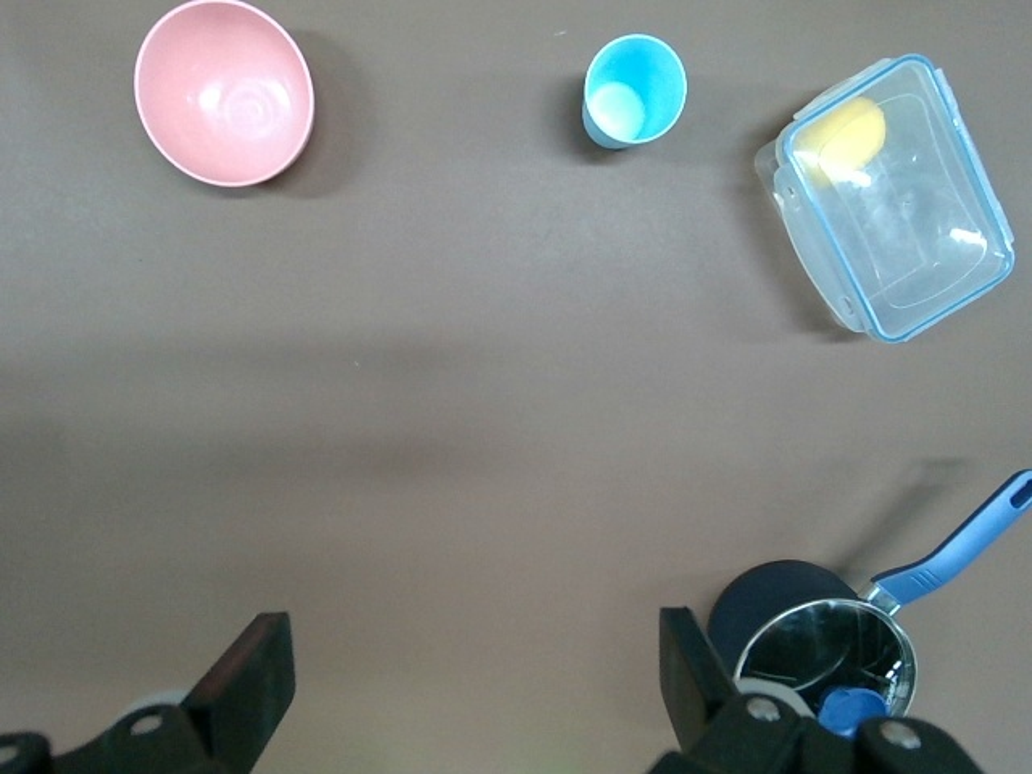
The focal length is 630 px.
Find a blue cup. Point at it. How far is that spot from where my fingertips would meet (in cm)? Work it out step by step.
Where the fingertips would meet: at (478, 616), depth: about 16.4 cm
Blue cup: at (636, 84), depth: about 52.6 cm
Ahead = object depth - fingertip depth = 52.6 - 16.4 = 36.2 cm
Right of the fingertips: about 10.9 cm
Down from the fingertips: about -31.8 cm
Distance = sqrt(ahead^2 + right^2 + down^2) = sqrt(36.2^2 + 10.9^2 + (-31.8)^2) = 49.4 cm
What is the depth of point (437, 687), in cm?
64.2
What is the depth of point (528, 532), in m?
0.613
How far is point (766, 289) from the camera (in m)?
0.576
